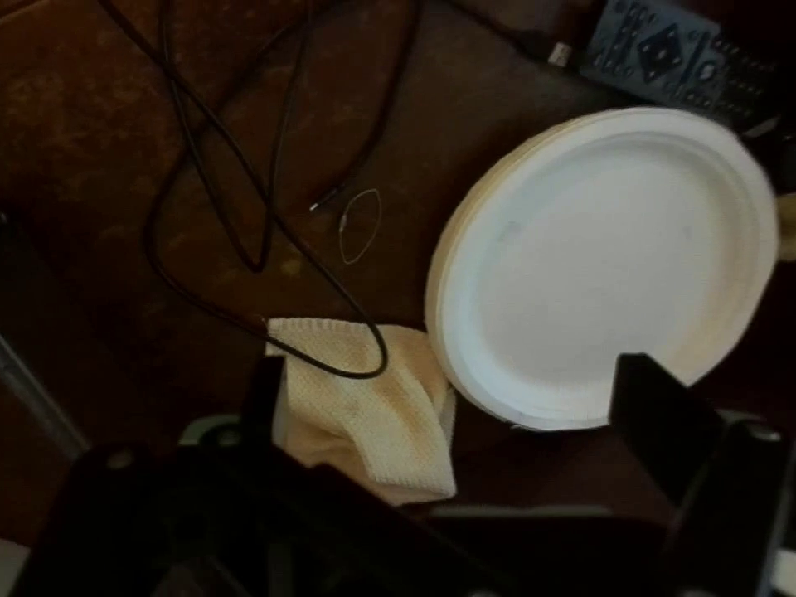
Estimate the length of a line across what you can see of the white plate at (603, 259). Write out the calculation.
Actual size ≈ 26.7 cm
Edge pixels: (433, 345), (768, 185)
Apparent size = √((768 - 433)² + (345 - 185)²) = 371 px
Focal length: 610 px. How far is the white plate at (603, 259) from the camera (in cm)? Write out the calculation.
Depth = focal length × actual size / apparent size = 610 × 26.7 / 371 = 43.9 cm
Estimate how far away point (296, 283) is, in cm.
46.8
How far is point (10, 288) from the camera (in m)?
0.364
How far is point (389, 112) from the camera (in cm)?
41.7
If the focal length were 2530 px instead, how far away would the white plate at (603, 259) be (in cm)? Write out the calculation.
Depth = focal length × actual size / apparent size = 2530 × 26.7 / 371 = 182.1 cm
